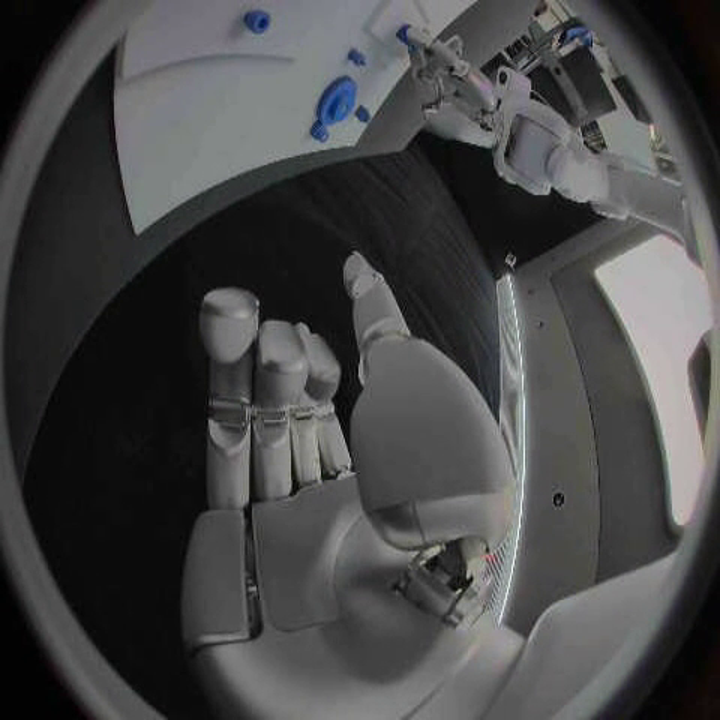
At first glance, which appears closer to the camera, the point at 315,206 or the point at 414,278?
the point at 315,206

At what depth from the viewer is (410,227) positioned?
46.28 inches

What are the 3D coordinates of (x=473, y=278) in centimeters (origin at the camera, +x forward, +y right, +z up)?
(179.4, 121.5, 67.2)

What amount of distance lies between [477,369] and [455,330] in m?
0.34

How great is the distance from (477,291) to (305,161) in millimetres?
2031

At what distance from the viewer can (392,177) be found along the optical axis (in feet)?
3.99

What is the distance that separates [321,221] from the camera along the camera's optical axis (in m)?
0.74

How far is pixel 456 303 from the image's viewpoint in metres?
1.34

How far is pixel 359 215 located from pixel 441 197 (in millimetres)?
1618

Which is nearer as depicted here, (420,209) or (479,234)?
(420,209)

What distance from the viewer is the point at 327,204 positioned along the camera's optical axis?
0.78 meters

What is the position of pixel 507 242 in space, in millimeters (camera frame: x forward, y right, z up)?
(2131, 2114, 1305)

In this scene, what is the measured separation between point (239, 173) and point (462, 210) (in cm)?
300.2

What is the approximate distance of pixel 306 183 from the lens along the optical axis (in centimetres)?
72.7

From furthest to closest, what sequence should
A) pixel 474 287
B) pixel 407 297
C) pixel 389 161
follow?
pixel 474 287 > pixel 389 161 > pixel 407 297

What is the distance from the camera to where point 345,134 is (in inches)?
10.38

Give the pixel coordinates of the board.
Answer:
(209,105)

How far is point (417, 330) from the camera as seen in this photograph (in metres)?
0.95
